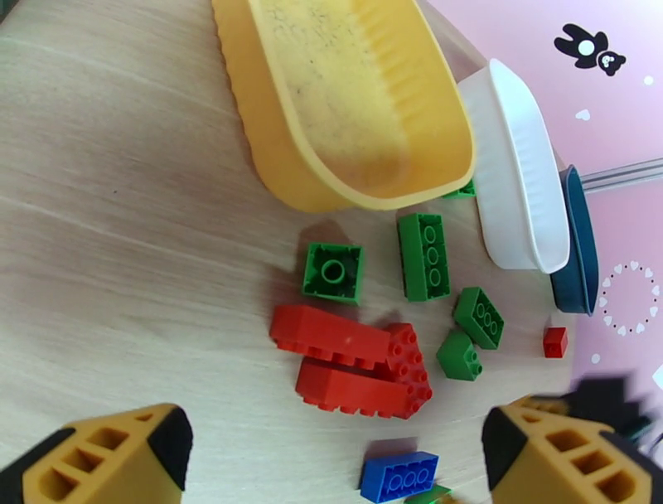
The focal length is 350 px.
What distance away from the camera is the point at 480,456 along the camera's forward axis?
1.040 feet

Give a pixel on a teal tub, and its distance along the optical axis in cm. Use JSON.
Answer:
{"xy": [577, 249], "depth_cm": 41.5}

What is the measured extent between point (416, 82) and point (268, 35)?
0.505 ft

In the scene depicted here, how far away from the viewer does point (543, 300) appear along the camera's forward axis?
449 mm

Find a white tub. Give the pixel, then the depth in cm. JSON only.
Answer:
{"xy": [514, 174], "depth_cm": 29.2}

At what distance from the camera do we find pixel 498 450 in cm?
8.1

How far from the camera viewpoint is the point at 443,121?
9.55 inches

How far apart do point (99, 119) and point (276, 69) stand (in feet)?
0.334

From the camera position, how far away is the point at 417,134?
263 mm

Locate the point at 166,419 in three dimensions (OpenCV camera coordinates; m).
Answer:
(-0.045, 0.043, 0.077)

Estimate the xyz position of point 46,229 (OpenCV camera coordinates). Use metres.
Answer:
(-0.141, -0.015, 0.123)

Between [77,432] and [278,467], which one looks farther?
[278,467]

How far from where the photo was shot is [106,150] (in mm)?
145

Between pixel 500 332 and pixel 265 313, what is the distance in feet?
0.778

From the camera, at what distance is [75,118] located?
0.133 meters

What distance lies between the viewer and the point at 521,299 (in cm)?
39.7

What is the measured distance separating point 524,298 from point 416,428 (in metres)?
0.247

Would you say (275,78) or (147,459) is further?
(275,78)

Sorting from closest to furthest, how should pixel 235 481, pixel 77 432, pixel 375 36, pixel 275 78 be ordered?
1. pixel 77 432
2. pixel 275 78
3. pixel 235 481
4. pixel 375 36

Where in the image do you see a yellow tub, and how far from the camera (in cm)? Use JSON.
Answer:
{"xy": [355, 92], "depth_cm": 25.1}
